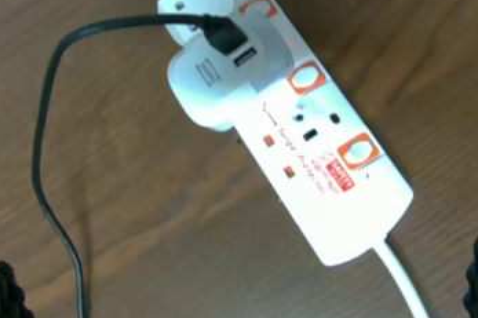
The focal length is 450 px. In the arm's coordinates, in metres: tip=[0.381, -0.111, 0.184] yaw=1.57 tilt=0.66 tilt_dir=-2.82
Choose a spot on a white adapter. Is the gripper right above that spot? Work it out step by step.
White adapter: pixel (259, 90)
Spot straight below the gripper: (308, 250)
Gap right in the image: about -0.019 m
Gap up in the image: about 0.088 m
Image right, in the arm's axes = (cos(yaw), sin(yaw)) = (cos(1.57), sin(1.57)) = (0.001, 1.000)
Image up, in the arm's axes = (-sin(yaw), cos(yaw)) = (-1.000, 0.001)
Move = gap right * image right + gap up * image up = -0.019 * (0.001, 1.000) + 0.088 * (-1.000, 0.001) = (-0.088, -0.019) m
Goal = tip + move = (0.381, -0.111) + (-0.088, -0.019) = (0.293, -0.130) m
Length of the move = sqrt((-0.088)^2 + (-0.019)^2) = 0.090 m
Lined up (within 0.02 m)? 0.090 >= 0.02, so no
